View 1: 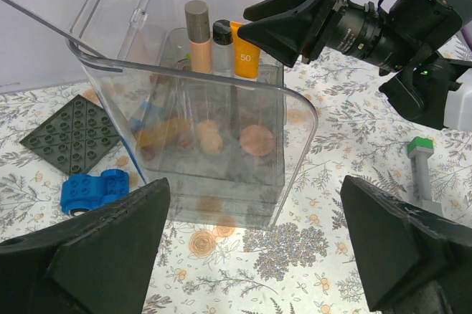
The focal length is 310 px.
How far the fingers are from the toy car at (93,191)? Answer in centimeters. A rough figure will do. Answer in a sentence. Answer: The gap from the gripper tips to the toy car at (93,191) is around 39 centimeters.
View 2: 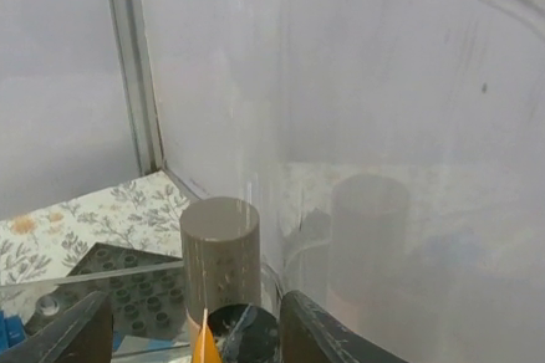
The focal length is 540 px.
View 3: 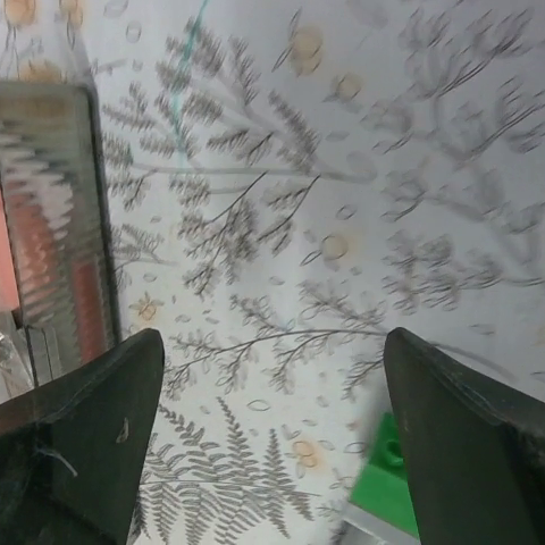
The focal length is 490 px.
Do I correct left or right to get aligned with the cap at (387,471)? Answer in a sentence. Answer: Relative to the gripper, the cap at (387,471) is on the right.
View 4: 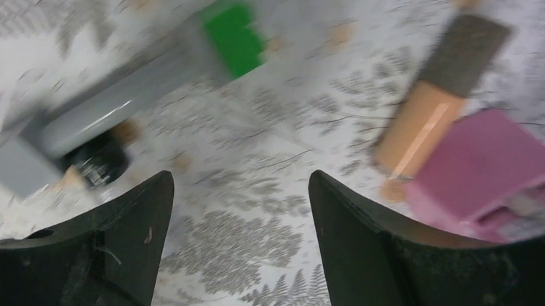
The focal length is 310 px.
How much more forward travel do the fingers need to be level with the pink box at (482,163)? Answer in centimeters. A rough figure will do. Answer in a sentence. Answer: Measured along the approach axis, the fingertips are short of the pink box at (482,163) by 5 centimeters.
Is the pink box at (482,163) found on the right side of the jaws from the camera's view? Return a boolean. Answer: true
